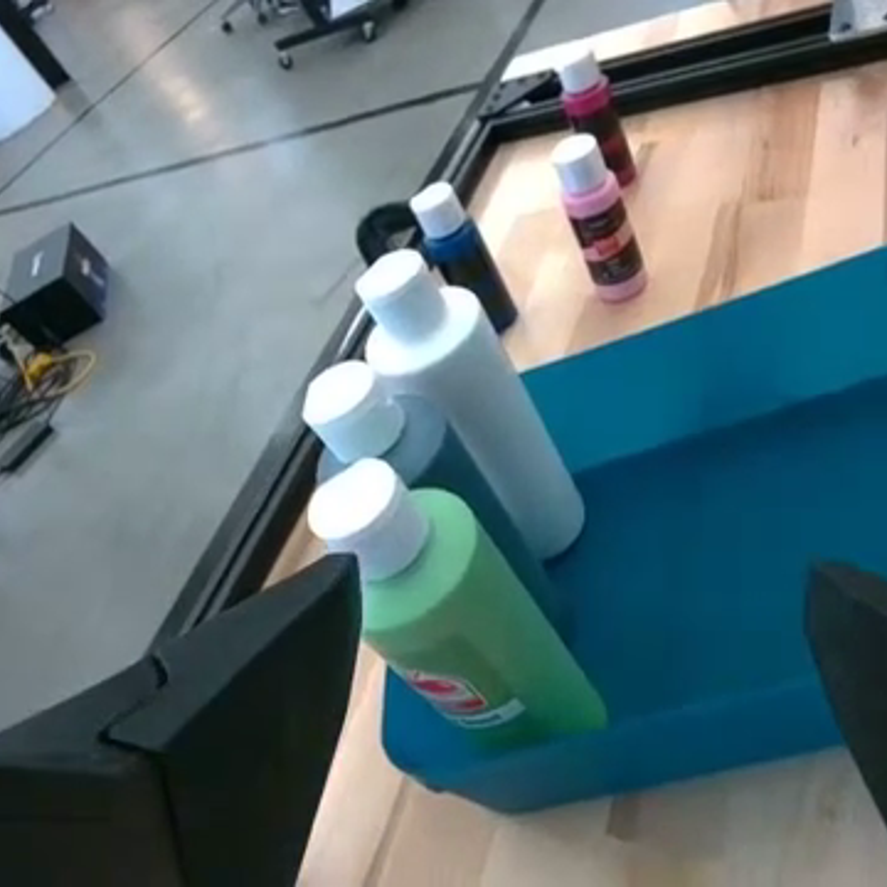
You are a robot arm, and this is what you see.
Estimate the sideways and vertical offset of the pink bottle at (590, 188) from the gripper's line of sight.
Answer:
right: 0.032 m, then up: 0.041 m
how far in front of the tool tip is the tall white bottle at (437, 353), along the approach
Answer:
0.194 m
how far till the fingertips are even with the green bottle at (459, 629)
Answer:
0.103 m
You're looking through the wrist camera. How would you move to aim straight at the green bottle at (459, 629)?
Answer:
left: 0.026 m, then down: 0.072 m
Report fingertip-to-tray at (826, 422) range.
Answer:
0.304 m
Along the direction of approach, how far does the pink bottle at (590, 188) lie ahead of the tips?
Answer:
0.376 m
